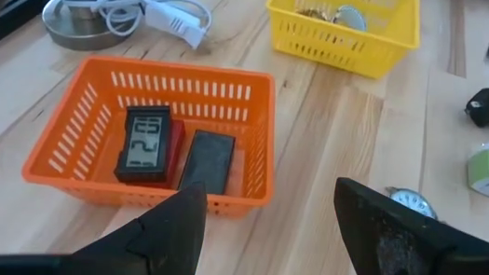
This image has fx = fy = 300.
Which way, and how far, should the hand shift sideways to be centered on the small black digital clock? left: 8.6 cm
How far are you from the orange basket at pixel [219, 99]? Measure from the fingertips. 16.6 cm
How far away along the pointing direction is the small black digital clock from the gripper fingertips? 10.4 cm
